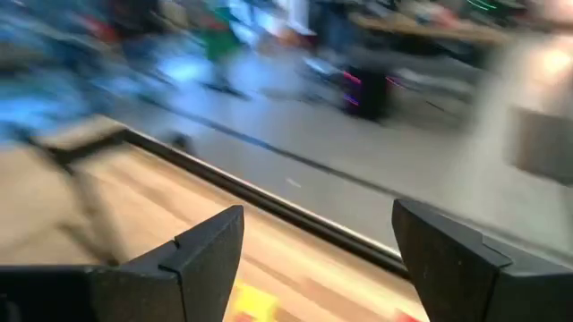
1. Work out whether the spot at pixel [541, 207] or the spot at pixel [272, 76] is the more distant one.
spot at pixel [272, 76]
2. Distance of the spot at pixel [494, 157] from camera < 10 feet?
Yes.
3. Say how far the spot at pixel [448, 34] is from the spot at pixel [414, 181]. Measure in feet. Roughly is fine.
4
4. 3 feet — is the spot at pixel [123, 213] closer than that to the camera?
Yes.
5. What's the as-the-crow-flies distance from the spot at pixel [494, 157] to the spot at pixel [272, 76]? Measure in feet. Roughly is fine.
9
